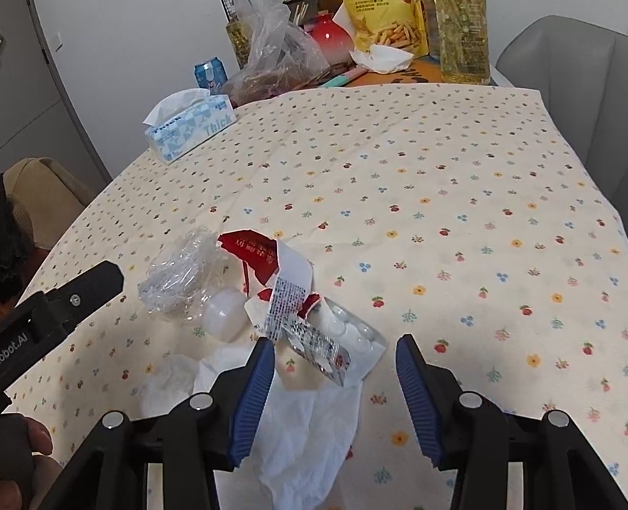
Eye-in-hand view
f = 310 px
quick q: the silver blister pack at pixel <330, 345> farther from cam than the spot at <244, 37>?
no
Range to the spot at <487, 357>? (Unit: cm) Reply in plain English.
The camera sees the spot at <487, 357> at a depth of 13.6 centimeters.
Figure out whether the spot at <591, 305> or the spot at <142, 381> is nearer the camera. Reply in plain English.
Of the spot at <142, 381> and the spot at <591, 305>, the lower depth value goes to the spot at <591, 305>.
Distance of the red-and-white wrapper at pixel <263, 259> from the lens? (Unit: cm) Reply in plain English.
The camera sees the red-and-white wrapper at pixel <263, 259> at a depth of 16.7 centimeters.
Please estimate how far the spot at <407, 178> lies from the silver blister pack at pixel <330, 345>. (Unit: cm) Reply in plain English.
The real-world distance between the spot at <407, 178> and the silver blister pack at pixel <330, 345> is approximately 17.0 centimeters.
Depth to the spot at <554, 142>, please. (Unit: cm) Reply in plain English.
The spot at <554, 142> sits 25.6 centimeters from the camera.
Does the spot at <197, 25> or the spot at <407, 178> sit farther from the camera? Reply in plain English.
Of the two, the spot at <197, 25> and the spot at <407, 178>, the farther is the spot at <197, 25>.
